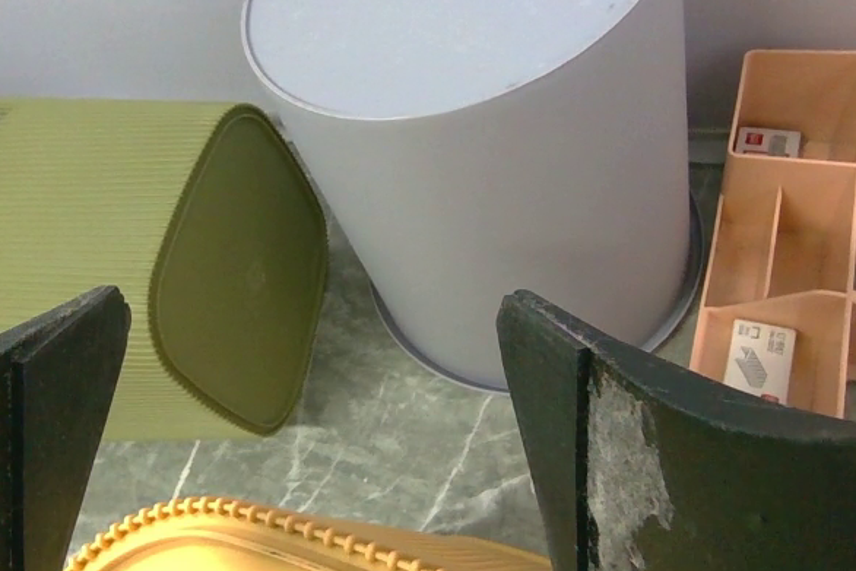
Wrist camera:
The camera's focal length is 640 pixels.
Is the separation between the small white box at pixel (760, 345) and the tool tip below 60 cm? Yep.
Would the gripper still be short of the perforated peach organizer at pixel (828, 216) after advancing 30 cm in the direction it points? Nope.
Side offset from my fingertips to the perforated peach organizer at pixel (828, 216)? Right 29.8 cm.
